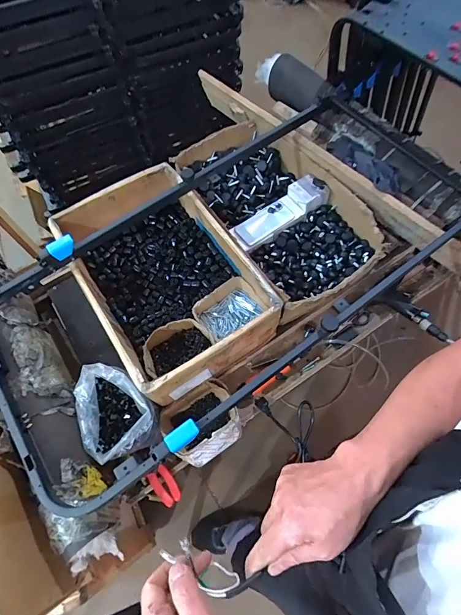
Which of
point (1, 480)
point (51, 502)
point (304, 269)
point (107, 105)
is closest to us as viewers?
point (51, 502)

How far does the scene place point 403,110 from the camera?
1048mm

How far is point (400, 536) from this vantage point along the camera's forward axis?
0.324 meters

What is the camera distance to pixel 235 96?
3.384 ft

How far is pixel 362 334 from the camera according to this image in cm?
88.5

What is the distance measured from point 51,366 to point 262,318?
455 millimetres

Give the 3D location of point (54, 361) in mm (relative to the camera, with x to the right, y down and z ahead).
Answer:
(-379, 116, 739)

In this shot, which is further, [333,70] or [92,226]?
[333,70]

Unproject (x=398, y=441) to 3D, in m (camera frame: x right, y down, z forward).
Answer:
(0.187, 0.149, 0.381)

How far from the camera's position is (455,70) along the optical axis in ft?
2.150

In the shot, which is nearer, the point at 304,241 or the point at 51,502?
the point at 51,502

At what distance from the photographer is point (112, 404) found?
73.1cm

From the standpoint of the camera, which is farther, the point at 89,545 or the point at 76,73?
the point at 76,73

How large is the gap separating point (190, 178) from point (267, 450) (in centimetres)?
114.5

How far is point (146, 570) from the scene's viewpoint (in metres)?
1.065

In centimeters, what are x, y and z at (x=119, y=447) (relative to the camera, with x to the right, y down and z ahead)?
(-21.7, 27.5, 67.3)

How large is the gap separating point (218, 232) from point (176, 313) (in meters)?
0.237

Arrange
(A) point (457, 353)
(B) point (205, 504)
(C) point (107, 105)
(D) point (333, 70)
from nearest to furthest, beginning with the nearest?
(A) point (457, 353) → (D) point (333, 70) → (B) point (205, 504) → (C) point (107, 105)

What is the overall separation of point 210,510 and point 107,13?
1848 mm

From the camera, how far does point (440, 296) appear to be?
1.609 metres

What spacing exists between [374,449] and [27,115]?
2.097m

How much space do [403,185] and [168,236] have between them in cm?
61.8

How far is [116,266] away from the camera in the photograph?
93.8cm
